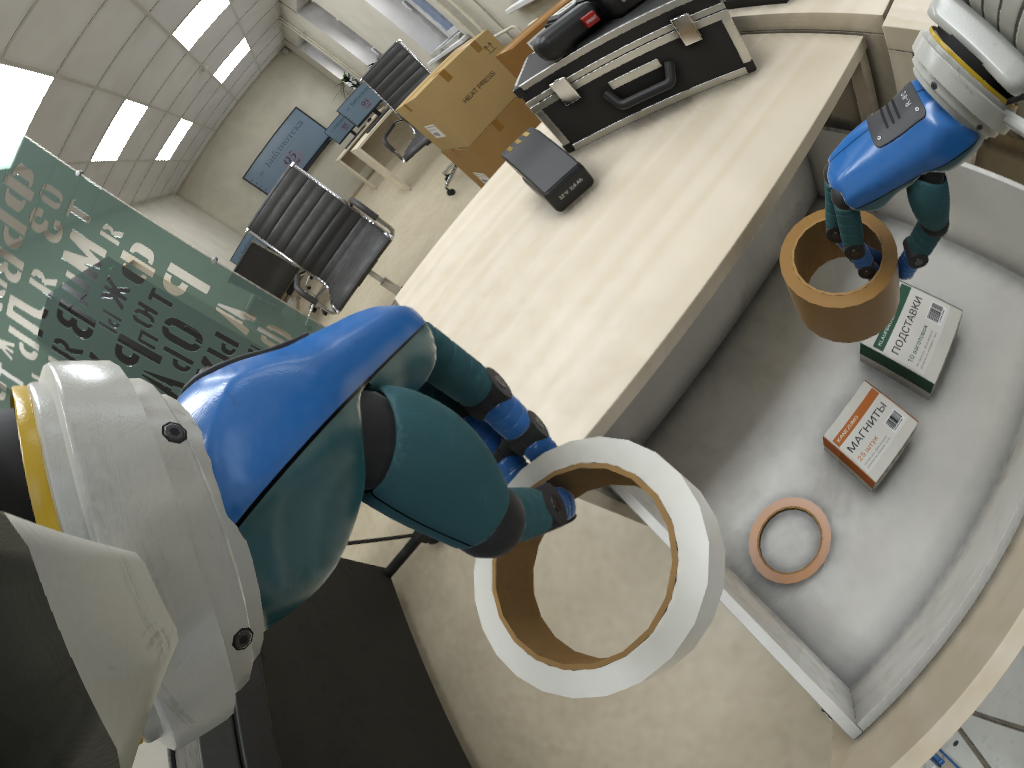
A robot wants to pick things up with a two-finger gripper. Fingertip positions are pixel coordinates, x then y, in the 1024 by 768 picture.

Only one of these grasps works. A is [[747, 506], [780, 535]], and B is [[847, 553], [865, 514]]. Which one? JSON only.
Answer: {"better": "A", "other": "misses"}

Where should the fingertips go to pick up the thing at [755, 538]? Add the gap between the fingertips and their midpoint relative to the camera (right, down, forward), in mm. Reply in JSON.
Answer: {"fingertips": [[804, 527], [830, 504]], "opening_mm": 39, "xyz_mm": [332, 144, 357]}

